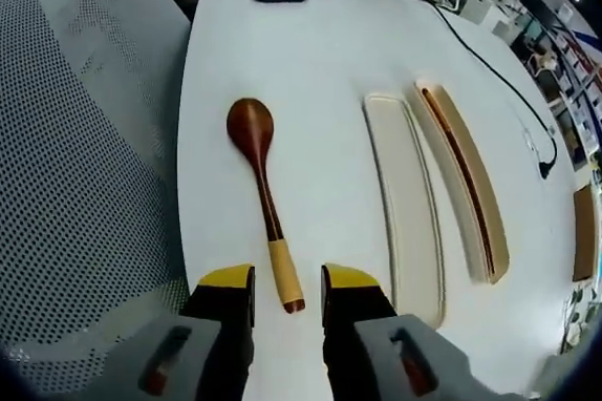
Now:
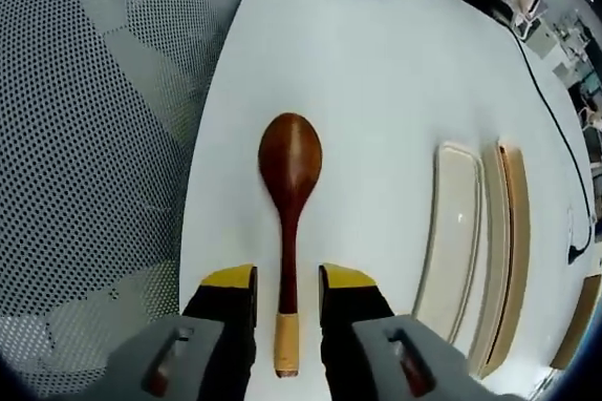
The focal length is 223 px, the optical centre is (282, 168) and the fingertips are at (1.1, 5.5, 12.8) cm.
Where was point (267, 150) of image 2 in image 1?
[233, 120]
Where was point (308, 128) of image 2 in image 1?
[259, 104]
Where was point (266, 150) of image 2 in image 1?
[233, 120]
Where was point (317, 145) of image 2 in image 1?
[268, 114]
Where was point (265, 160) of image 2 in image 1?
[233, 129]
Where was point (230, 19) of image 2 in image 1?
[184, 46]
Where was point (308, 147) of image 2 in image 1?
[262, 116]
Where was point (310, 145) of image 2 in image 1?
[263, 114]
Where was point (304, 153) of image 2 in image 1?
[260, 119]
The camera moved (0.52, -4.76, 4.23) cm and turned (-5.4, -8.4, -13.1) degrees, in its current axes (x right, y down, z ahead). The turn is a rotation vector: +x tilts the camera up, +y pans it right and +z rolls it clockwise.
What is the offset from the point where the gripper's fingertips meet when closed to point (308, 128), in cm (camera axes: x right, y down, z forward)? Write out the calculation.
Match in image 1: (259, 104)
Lens distortion: small
Without the rotation = (259, 104) rotated by (5.4, 8.4, 13.1) degrees = (309, 81)
Parallax in y = 81 - 128 = -47 px
Pixels from centre = 81 - 168 = -87 px
Depth = (focal length * move down - pixels from centre * move ahead) / parallax = (223 * (-4.76) - (-87) * 4.23) / (-47) = (-1061.48 - (-368.01)) / (-47) = -693.47 / (-47) = 14.8 cm
Right of the camera = (x - centre x) * depth / focal length = (308 - 282) * 14.8 / 223 = 1.7 cm
Down from the camera = (y - centre y) * depth / focal length = (128 - 168) * 14.8 / 223 = -2.7 cm
From the fingertips = (right, down, depth) - fingertips = (1.7, -2.7, 14.8) - (1.1, 5.5, 12.8) = (0.6, -8.2, 2.0) cm
Between the fingers? no
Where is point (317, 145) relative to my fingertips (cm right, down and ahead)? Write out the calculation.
Match in image 1: (268, 114)
Lens distortion: small
Without the rotation = (268, 114) rotated by (5.4, 8.4, 13.1) degrees = (316, 93)
Parallax in y = 93 - 145 = -52 px
Pixels from centre = 93 - 168 = -75 px
Depth = (focal length * move down - pixels from centre * move ahead) / parallax = (223 * (-4.76) - (-75) * 4.23) / (-52) = (-1061.48 - (-317.25)) / (-52) = -744.23 / (-52) = 14.3 cm
Right of the camera = (x - centre x) * depth / focal length = (317 - 282) * 14.3 / 223 = 2.2 cm
Down from the camera = (y - centre y) * depth / focal length = (145 - 168) * 14.3 / 223 = -1.5 cm
From the fingertips = (right, down, depth) - fingertips = (2.2, -1.5, 14.3) - (1.1, 5.5, 12.8) = (1.1, -7.0, 1.5) cm
Between the fingers? no
